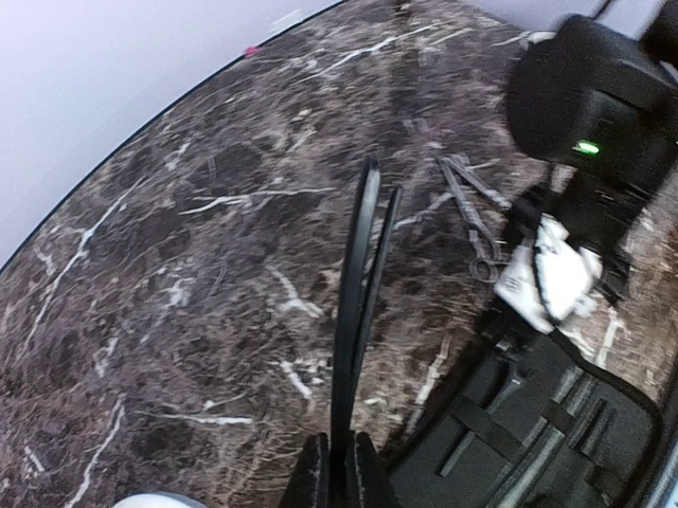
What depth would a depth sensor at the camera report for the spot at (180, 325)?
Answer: 324 mm
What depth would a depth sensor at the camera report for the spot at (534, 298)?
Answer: 172 mm
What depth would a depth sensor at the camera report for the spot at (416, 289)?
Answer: 325 mm
